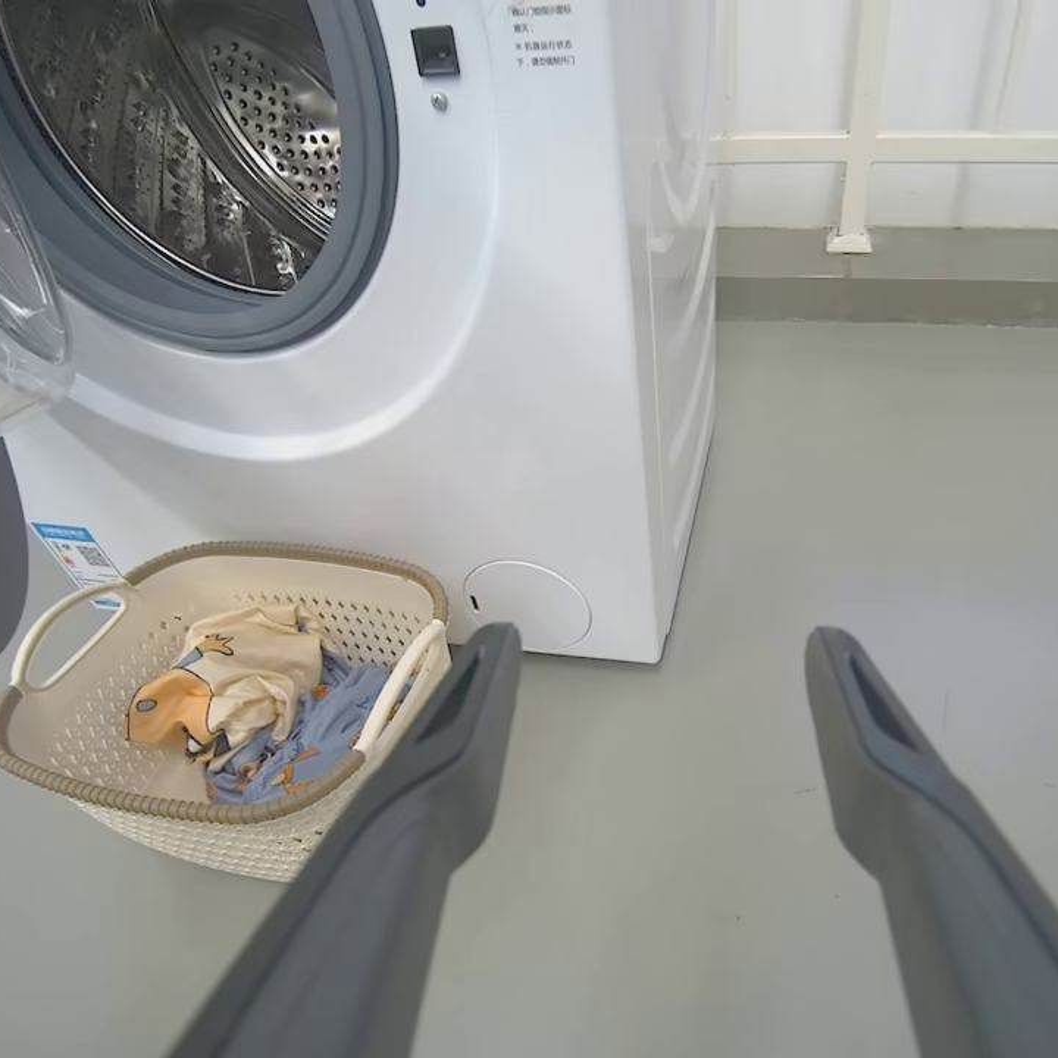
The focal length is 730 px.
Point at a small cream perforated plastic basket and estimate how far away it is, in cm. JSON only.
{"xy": [369, 597], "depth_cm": 57.7}
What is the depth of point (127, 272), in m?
0.491
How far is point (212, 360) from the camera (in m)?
0.503
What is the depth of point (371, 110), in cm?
37.5
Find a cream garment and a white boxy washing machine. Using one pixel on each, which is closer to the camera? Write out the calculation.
Cream garment: pixel (225, 695), depth ≈ 52.6 cm
White boxy washing machine: pixel (200, 203), depth ≈ 58.3 cm
Compare the depths: 52.6 < 58.3
Answer: cream garment
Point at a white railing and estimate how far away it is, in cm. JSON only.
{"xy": [858, 149], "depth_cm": 105.5}
